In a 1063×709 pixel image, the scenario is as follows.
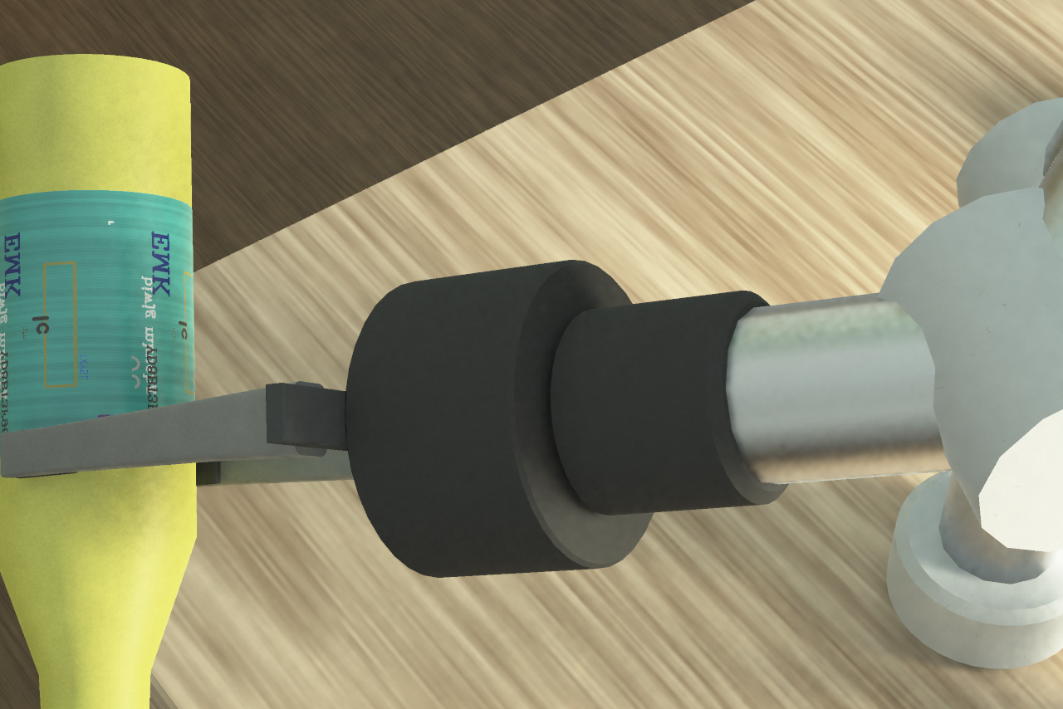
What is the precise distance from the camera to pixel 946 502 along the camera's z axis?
2.712ft

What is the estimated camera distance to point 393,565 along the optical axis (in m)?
0.871

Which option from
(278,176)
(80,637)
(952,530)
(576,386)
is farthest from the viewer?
(278,176)

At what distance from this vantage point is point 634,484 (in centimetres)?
56.1

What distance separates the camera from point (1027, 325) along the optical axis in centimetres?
50.1

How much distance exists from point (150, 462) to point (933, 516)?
13.62 inches

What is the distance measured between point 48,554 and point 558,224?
39.5 cm

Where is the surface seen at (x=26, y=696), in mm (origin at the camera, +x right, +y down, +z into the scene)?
(-375, 255, 1706)

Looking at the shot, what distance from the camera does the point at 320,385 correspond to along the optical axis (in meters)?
0.584

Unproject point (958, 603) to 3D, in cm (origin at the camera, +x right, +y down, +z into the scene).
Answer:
(15.3, 8.9, 82.0)

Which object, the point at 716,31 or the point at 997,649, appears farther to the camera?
the point at 716,31

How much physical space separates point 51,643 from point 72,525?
0.036 metres

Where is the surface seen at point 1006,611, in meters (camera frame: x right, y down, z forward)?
(0.169, 0.091, 0.816)

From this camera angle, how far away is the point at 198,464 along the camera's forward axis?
69.4 centimetres

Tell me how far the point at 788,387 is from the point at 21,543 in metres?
0.238

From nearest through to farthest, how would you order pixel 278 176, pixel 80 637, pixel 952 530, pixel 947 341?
pixel 947 341 < pixel 80 637 < pixel 952 530 < pixel 278 176

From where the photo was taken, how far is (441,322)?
57.6cm

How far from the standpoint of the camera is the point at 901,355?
0.522m

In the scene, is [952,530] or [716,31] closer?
[952,530]

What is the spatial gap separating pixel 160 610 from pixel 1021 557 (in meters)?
0.318

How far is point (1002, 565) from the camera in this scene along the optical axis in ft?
2.680

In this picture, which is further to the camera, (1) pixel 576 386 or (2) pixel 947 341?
(1) pixel 576 386

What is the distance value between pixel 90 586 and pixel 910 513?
33.0 centimetres
